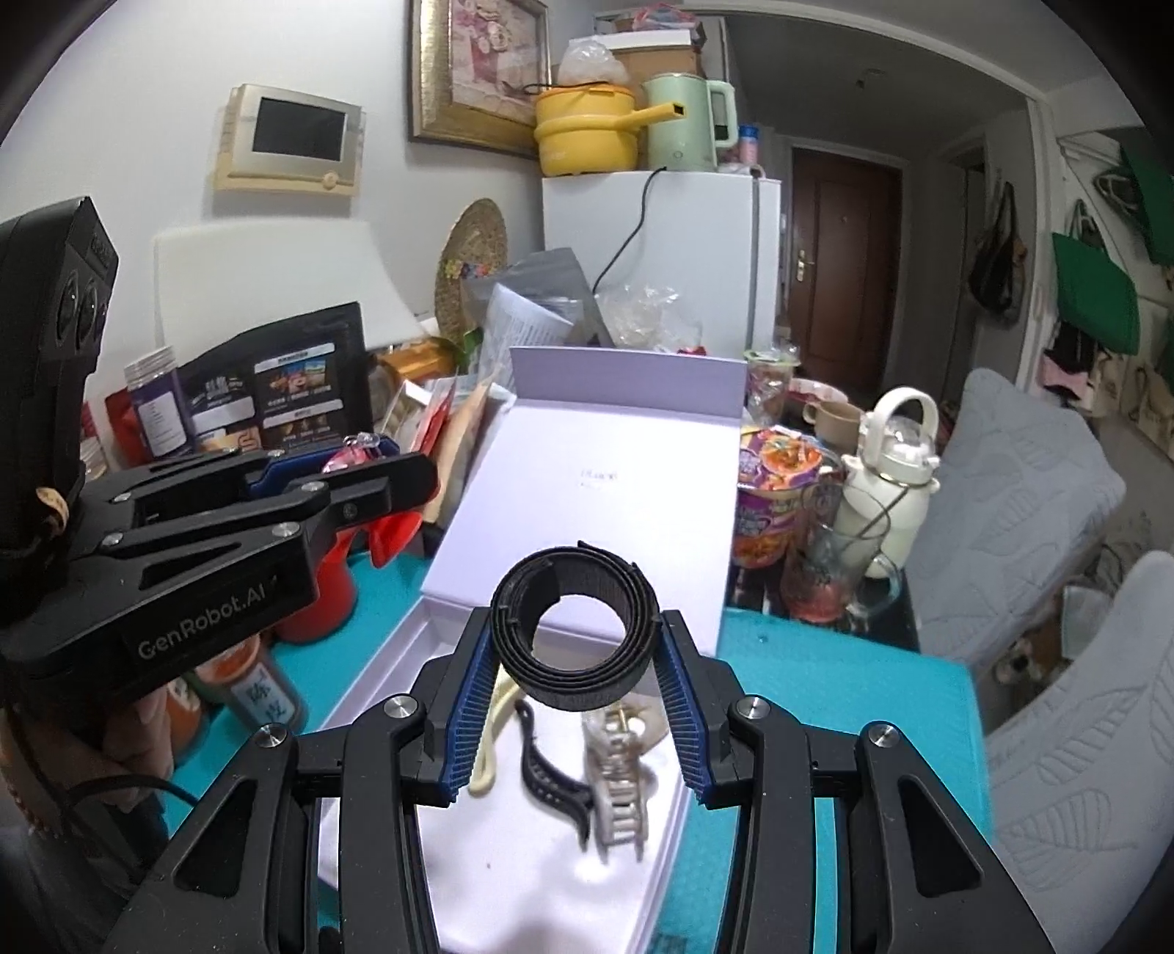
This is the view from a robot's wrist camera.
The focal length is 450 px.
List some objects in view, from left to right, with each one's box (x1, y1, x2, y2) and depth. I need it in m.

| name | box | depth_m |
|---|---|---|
| white open box | [326, 348, 745, 954] | 0.377 |
| black hair clip | [515, 699, 594, 850] | 0.227 |
| yellow electric pot | [534, 83, 685, 177] | 0.675 |
| white refrigerator | [542, 171, 781, 358] | 0.759 |
| green electric kettle | [643, 73, 738, 172] | 0.683 |
| instant noodle cup | [732, 427, 827, 569] | 0.407 |
| clear glass pitcher | [780, 483, 902, 629] | 0.329 |
| white thermos bottle | [836, 387, 940, 568] | 0.339 |

